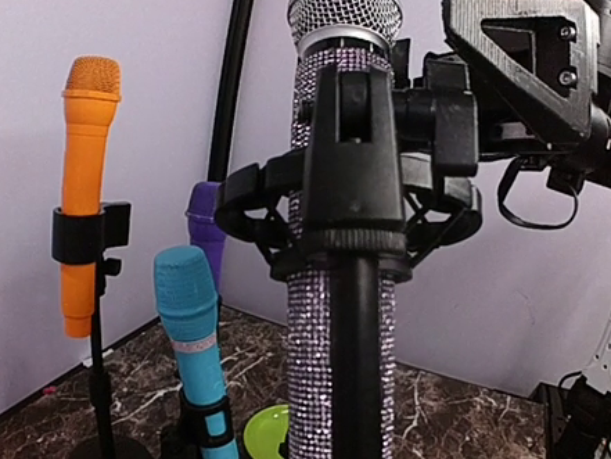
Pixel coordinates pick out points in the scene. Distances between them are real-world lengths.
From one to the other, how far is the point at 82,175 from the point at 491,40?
1.007 feet

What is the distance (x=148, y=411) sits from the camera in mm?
608

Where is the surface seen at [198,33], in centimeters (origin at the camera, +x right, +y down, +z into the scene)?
(-19.4, -34.9, 79.1)

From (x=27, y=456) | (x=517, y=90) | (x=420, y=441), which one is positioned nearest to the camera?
(x=517, y=90)

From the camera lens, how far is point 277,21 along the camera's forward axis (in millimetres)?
868

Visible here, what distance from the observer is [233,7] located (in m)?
0.86

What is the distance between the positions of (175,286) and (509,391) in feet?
2.51

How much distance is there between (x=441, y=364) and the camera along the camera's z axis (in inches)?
34.56

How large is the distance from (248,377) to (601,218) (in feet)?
2.14

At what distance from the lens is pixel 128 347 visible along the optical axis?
2.452 ft

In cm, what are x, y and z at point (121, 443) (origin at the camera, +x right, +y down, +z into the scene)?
(-23.3, 25.7, 51.7)

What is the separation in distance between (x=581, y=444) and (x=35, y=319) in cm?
80.3

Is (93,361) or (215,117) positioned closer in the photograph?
(93,361)

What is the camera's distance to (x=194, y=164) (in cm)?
90.2

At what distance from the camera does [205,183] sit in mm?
457

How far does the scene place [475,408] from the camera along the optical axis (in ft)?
2.34

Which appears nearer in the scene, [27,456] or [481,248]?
[27,456]

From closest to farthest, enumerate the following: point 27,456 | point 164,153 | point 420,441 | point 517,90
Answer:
point 517,90 < point 27,456 < point 420,441 < point 164,153

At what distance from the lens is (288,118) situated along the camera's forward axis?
90.1cm

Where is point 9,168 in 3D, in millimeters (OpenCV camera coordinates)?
(-367, -80, 508)

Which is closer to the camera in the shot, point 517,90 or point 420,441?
point 517,90

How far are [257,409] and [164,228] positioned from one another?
0.38 m

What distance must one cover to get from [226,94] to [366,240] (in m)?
0.89
